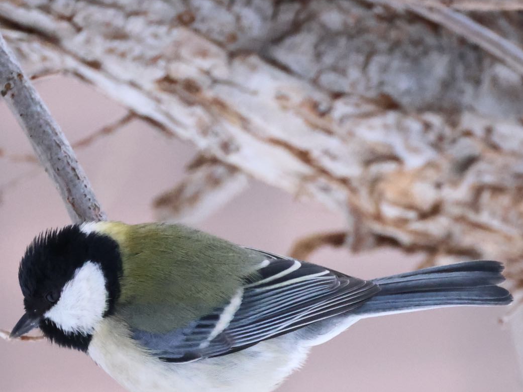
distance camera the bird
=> 0.371 meters
